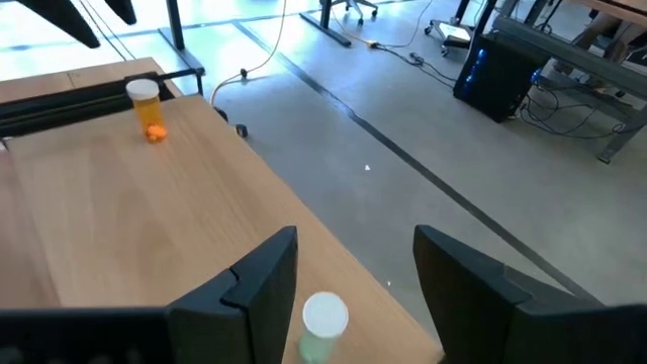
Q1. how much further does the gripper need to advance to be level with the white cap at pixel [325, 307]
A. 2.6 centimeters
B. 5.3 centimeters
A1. B. 5.3 centimeters

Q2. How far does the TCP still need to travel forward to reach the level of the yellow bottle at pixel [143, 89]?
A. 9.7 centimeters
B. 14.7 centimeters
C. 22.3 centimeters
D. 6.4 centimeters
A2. C. 22.3 centimeters

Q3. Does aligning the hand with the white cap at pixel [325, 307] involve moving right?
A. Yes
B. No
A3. B. No

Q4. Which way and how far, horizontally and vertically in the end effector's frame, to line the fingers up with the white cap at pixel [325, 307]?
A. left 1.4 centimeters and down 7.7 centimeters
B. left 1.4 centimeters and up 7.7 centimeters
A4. A. left 1.4 centimeters and down 7.7 centimeters

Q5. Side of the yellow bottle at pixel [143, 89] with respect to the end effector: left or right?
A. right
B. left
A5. B. left

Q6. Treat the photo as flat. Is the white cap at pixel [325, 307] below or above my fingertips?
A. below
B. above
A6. A. below

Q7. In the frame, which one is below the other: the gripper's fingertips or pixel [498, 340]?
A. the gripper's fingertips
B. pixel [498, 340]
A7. B. pixel [498, 340]

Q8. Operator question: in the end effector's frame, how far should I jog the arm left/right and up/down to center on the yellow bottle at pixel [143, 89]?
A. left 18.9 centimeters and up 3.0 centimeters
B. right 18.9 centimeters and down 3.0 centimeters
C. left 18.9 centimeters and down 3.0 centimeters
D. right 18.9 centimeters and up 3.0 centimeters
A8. A. left 18.9 centimeters and up 3.0 centimeters

